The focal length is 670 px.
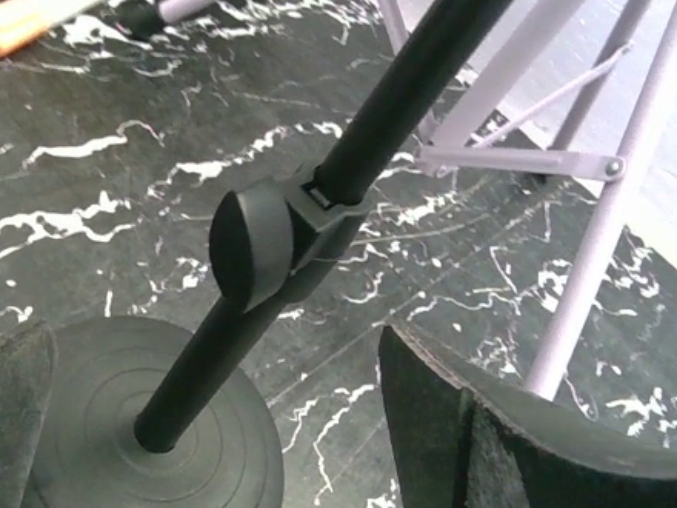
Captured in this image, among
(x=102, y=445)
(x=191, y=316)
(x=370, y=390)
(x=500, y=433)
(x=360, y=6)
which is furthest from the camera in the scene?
(x=360, y=6)

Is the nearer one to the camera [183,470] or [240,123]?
[183,470]

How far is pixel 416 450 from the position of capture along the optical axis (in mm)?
120

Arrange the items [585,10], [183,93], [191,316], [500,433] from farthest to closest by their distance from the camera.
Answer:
[585,10], [183,93], [191,316], [500,433]

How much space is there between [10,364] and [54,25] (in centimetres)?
32.2

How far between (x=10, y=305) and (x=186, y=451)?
9.4 centimetres

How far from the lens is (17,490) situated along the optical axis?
120 millimetres

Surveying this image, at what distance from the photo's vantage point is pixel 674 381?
0.476 metres

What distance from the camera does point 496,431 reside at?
8.6 centimetres

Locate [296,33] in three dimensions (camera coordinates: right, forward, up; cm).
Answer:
(-3.5, 53.7, 17.8)

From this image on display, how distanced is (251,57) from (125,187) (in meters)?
0.187

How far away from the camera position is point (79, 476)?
207mm

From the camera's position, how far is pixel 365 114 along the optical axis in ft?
0.456

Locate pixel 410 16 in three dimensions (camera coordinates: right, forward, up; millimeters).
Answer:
(68, 673, 235)

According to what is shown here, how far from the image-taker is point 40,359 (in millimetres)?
134

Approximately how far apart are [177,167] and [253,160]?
5.3 cm

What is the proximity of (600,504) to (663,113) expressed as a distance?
0.268m

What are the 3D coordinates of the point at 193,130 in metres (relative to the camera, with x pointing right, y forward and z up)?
(-0.086, 0.385, 0.073)

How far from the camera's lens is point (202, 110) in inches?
15.90

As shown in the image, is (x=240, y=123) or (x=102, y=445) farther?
(x=240, y=123)

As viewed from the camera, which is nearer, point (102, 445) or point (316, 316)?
point (102, 445)

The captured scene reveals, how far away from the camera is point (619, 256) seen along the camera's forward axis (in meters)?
0.562

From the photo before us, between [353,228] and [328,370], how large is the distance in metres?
0.178
